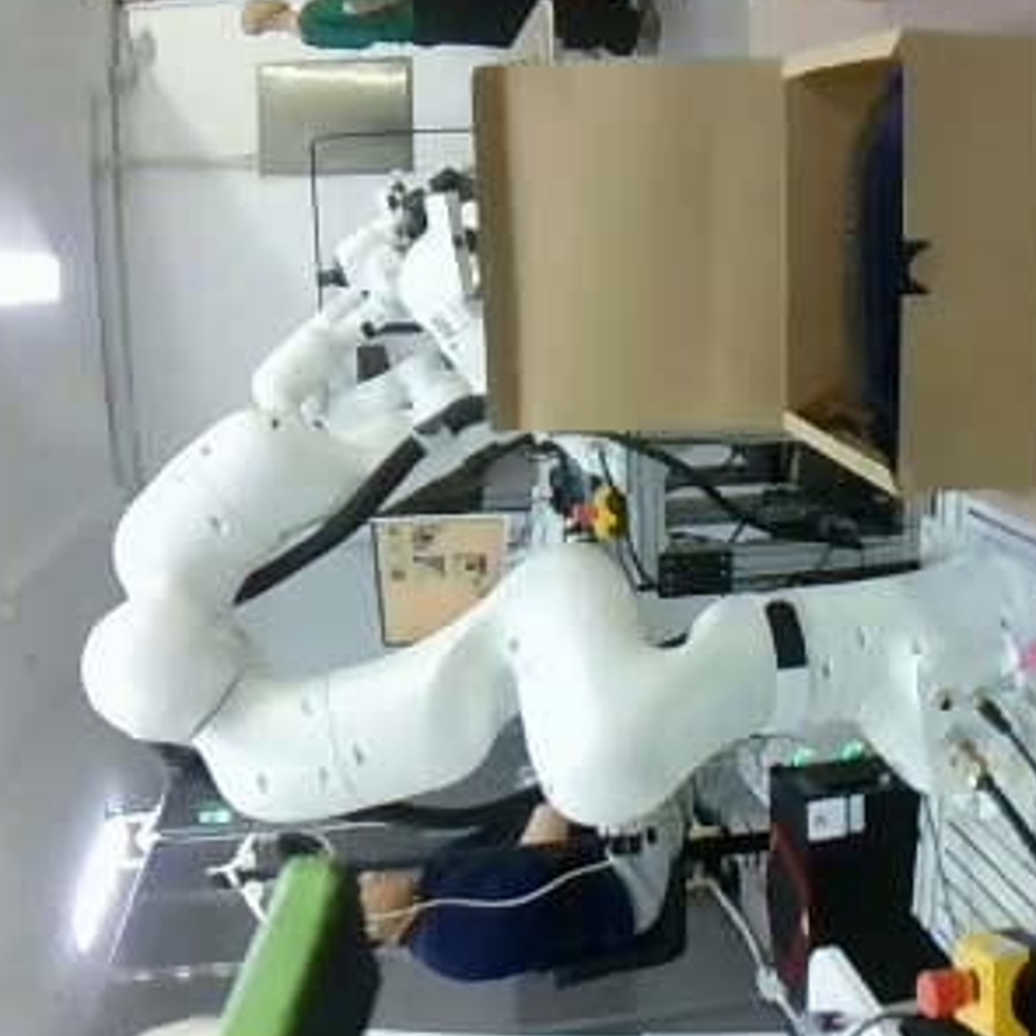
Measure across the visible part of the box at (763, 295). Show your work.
True size ≈ 24.9 cm
Opposite edges: (763, 61), (763, 428)
Apparent size = 428 − 61 = 367 px
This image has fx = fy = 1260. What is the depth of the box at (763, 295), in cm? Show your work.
Distance from the camera = focal length × true size ÷ apparent size = 1260 × 24.9 ÷ 367 = 85.5 cm
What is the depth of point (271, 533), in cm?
102.7
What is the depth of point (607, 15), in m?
4.802
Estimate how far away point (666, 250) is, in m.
0.836
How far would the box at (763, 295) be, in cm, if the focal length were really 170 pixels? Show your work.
Distance from the camera = focal length × true size ÷ apparent size = 170 × 24.9 ÷ 367 = 11.5 cm
